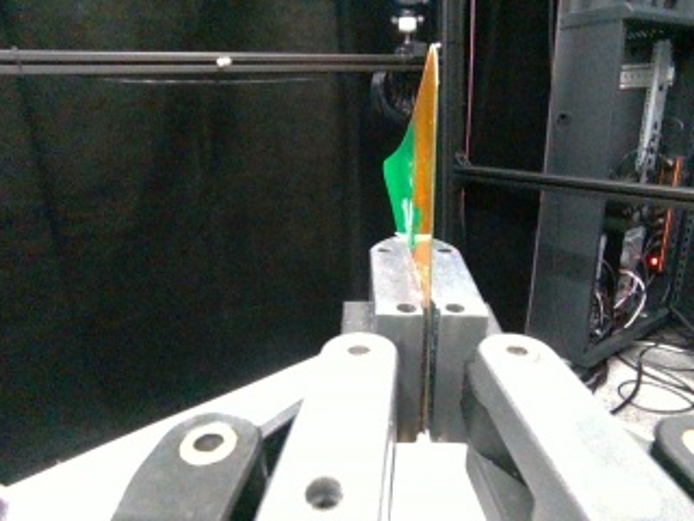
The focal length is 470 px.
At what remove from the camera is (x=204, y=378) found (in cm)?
126.4

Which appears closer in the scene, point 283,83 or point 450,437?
point 450,437

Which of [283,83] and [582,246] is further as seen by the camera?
[582,246]

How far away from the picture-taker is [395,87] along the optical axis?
1.31 m

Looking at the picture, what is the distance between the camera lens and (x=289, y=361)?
1390 mm

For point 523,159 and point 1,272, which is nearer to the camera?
point 1,272

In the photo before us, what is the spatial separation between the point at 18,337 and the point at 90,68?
57.7 centimetres

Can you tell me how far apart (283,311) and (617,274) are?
120.9 centimetres

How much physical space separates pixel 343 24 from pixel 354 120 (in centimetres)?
24.0

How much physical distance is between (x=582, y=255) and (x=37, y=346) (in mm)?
1441

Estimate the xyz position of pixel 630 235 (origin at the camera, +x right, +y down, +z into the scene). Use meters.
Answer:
(1.037, -0.091, 1.668)

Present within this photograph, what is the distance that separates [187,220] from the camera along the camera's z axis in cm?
114.4

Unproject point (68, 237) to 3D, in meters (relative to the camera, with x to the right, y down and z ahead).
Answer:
(-0.589, -0.048, 1.023)

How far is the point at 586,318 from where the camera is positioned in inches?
56.94

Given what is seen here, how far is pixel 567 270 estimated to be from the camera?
1.43m

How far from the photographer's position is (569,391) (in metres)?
0.06

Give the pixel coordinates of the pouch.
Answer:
(417, 172)

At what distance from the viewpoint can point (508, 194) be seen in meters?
1.34
